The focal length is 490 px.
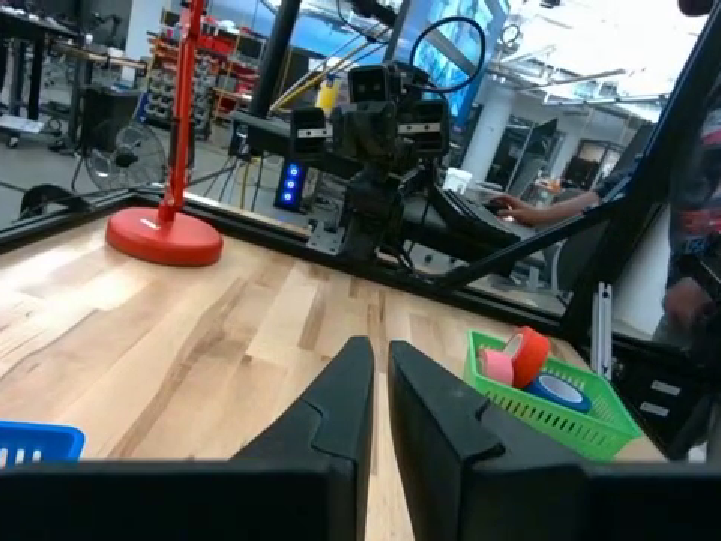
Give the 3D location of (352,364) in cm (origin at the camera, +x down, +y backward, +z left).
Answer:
(1.8, -9.1, 0.2)

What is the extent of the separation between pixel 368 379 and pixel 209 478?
5.3 cm

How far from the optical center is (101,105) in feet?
12.158

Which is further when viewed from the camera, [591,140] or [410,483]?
[591,140]

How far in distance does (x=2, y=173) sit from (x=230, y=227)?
11.234ft

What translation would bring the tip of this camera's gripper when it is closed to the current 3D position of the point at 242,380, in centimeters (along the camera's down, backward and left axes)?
(7.8, -31.8, 11.0)

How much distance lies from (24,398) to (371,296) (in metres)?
0.481

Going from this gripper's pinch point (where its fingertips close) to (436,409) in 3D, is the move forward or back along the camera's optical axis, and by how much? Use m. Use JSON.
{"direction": "back", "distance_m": 0.037}

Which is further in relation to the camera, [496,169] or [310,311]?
[496,169]

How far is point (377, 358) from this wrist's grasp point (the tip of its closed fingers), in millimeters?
452

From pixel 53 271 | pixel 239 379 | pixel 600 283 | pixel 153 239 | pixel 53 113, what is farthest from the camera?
pixel 53 113

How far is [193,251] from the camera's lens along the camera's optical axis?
621 millimetres

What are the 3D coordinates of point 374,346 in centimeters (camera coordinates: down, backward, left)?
(9.1, -58.1, -1.6)

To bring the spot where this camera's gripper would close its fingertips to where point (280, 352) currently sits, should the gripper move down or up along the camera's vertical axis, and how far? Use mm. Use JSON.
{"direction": "down", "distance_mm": 63}

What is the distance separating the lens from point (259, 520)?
3.6 cm

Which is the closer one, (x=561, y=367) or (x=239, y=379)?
(x=239, y=379)

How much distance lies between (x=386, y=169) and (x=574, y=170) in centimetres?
406.9

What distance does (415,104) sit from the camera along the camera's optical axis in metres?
0.592

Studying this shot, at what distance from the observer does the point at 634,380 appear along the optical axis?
0.841 m

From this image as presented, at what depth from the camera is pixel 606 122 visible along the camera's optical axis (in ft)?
13.652

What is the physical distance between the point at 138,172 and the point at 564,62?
3570 millimetres

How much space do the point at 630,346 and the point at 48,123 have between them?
480.7 cm

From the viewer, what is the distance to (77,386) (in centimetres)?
34.9

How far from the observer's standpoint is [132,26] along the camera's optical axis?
3967mm

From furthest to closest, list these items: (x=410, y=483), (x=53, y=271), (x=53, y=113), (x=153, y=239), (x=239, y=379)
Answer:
1. (x=53, y=113)
2. (x=153, y=239)
3. (x=53, y=271)
4. (x=239, y=379)
5. (x=410, y=483)

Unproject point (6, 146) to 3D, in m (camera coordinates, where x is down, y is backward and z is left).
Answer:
(-1.012, -3.806, 2.891)

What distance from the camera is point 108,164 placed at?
369.4 centimetres
